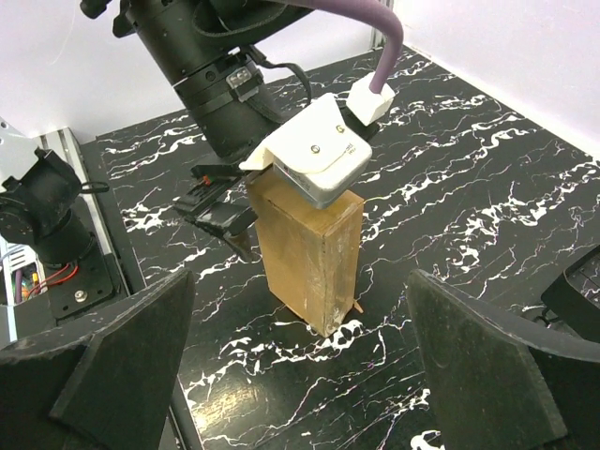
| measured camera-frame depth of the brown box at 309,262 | 31.2 centimetres |
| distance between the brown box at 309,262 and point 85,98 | 59.9 centimetres |
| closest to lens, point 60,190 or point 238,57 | point 238,57 |
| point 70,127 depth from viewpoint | 68.4 centimetres |
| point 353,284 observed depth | 38.3 centimetres |
